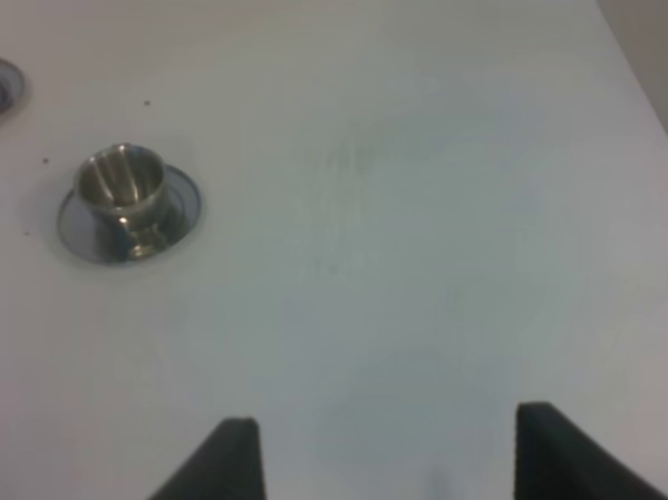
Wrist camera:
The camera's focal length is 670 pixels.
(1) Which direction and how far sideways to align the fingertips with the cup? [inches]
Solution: About 6 in left, I think.
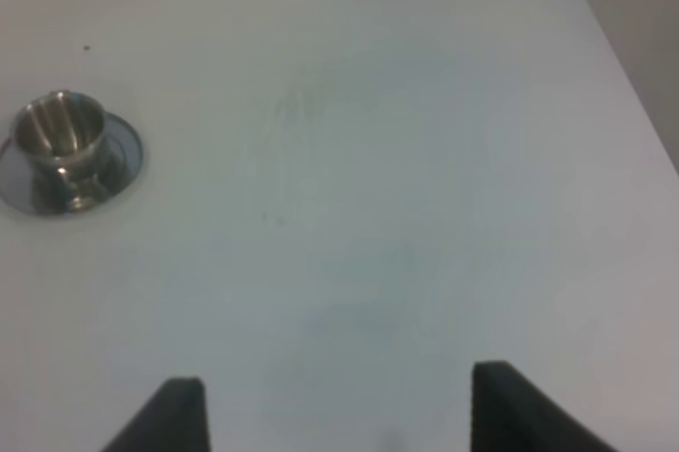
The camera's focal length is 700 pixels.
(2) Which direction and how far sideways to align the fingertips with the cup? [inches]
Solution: About 6 in left, I think.
